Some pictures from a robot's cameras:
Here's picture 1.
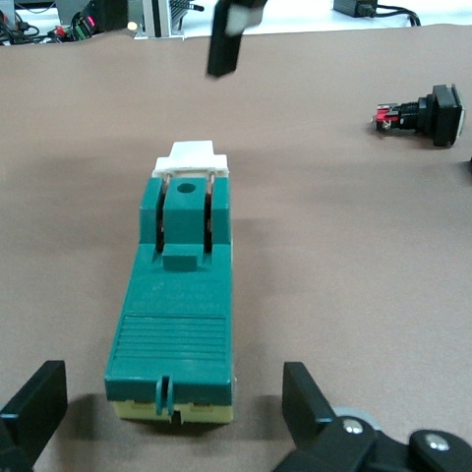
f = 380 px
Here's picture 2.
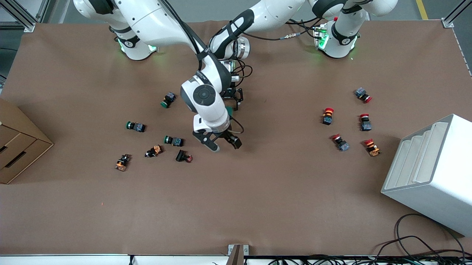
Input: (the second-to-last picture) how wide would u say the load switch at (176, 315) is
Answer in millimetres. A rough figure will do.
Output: Around 42 mm
